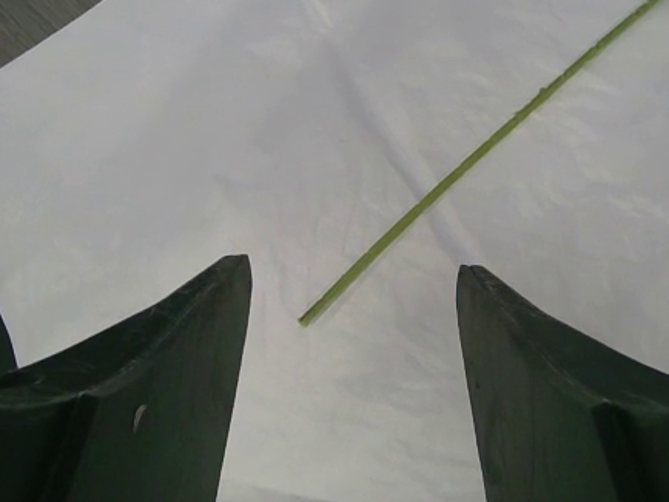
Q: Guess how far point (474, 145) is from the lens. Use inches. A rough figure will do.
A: It's about 13 in away.
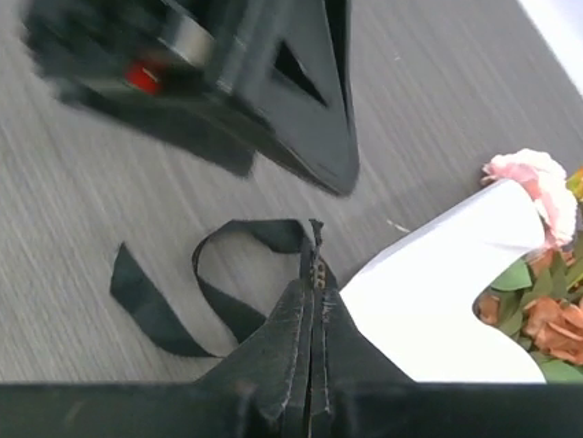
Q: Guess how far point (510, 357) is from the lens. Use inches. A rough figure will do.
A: It's about 13 in away.
